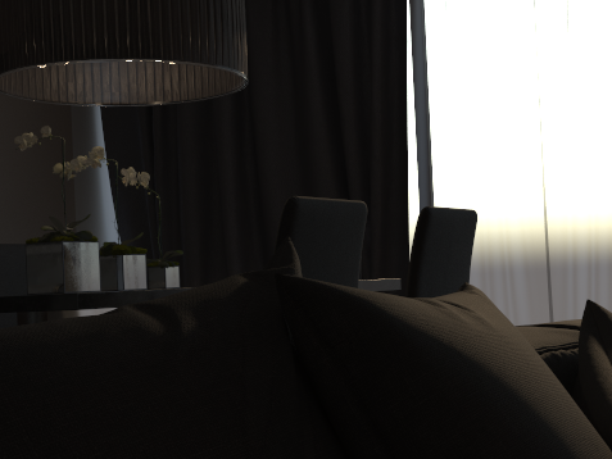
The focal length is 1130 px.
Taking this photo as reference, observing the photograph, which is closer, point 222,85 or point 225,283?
point 225,283

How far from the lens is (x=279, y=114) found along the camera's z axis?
6.25 m

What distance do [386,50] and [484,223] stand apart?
1048 mm

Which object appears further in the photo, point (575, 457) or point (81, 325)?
point (575, 457)

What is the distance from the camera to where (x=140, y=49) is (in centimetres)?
325

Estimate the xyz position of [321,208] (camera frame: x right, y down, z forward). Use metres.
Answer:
(0.04, -0.05, 2.73)

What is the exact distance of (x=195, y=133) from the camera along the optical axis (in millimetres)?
6421

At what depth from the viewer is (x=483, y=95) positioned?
5.87m

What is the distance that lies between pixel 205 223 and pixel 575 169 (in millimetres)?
2083

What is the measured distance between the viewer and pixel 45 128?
341 centimetres

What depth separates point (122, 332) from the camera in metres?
0.87

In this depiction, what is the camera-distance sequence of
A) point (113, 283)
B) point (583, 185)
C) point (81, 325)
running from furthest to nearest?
point (583, 185) → point (113, 283) → point (81, 325)

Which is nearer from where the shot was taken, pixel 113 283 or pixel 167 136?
pixel 113 283

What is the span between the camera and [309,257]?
8.94ft

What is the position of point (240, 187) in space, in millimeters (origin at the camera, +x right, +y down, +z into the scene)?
(-362, -231, 6309)

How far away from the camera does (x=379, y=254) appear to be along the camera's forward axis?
5939 mm

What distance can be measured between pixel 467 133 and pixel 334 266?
3256mm

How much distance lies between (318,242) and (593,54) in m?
3.32

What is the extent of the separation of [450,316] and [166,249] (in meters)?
5.48

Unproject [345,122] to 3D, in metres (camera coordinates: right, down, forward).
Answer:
(0.21, -0.57, 6.02)

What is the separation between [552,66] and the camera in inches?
225

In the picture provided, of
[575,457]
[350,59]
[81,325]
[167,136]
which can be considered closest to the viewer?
[81,325]

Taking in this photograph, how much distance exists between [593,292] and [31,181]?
3.06 meters
